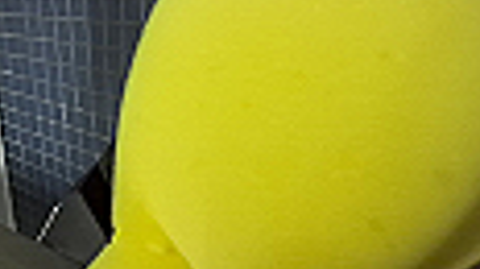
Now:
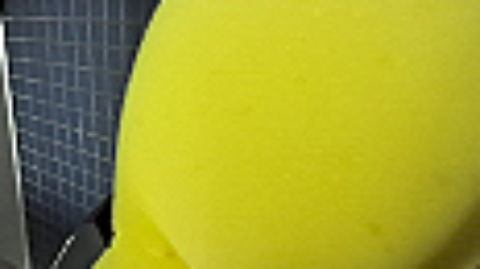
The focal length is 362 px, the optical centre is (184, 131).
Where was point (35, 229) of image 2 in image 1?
[20, 204]
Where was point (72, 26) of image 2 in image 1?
[51, 1]
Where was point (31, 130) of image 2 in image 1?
[11, 105]
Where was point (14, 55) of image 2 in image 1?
out of view
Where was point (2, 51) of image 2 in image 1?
out of view
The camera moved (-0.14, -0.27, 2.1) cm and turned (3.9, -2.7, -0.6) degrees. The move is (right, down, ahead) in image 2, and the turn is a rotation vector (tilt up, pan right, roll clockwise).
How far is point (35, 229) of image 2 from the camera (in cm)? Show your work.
Match in image 1: (20, 204)
Lens distortion: small
Corrected for the turn = (20, 204) rotated by (-3.9, 2.7, 0.6) degrees = (37, 227)
Parallax in x = 37 − 35 = 2 px, too small to triangulate
Estimated depth ≈ 115.3 cm
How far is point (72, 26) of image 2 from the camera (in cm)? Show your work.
Match in image 1: (51, 1)
Lens distortion: small
Corrected for the turn = (51, 1) rotated by (-3.9, 2.7, 0.6) degrees = (74, 29)
Parallax in y = 29 − 26 = 3 px, too small to triangulate
Estimated depth ≈ 82.0 cm
